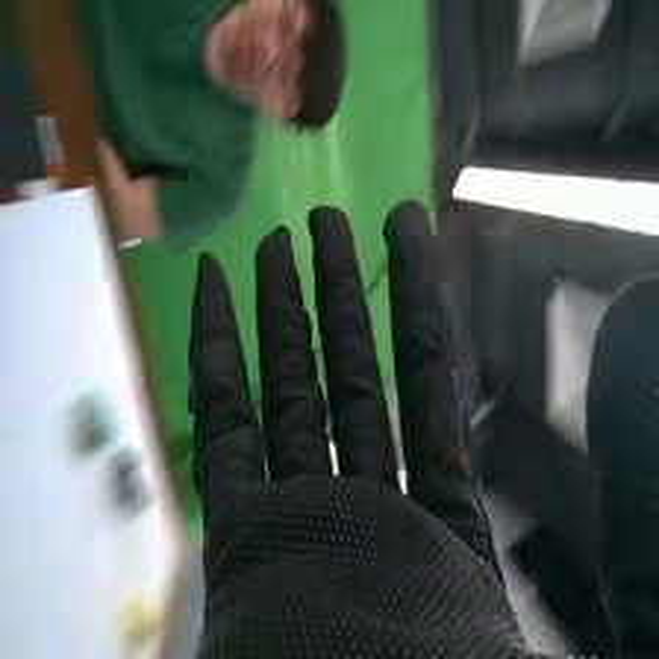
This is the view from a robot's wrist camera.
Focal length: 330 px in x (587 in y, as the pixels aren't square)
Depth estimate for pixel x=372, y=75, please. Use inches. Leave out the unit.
46
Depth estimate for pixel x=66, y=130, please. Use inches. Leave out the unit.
13
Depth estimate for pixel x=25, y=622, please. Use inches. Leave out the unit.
8
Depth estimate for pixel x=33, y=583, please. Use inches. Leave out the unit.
8
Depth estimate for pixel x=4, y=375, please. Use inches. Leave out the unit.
8
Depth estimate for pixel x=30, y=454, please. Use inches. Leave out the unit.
9
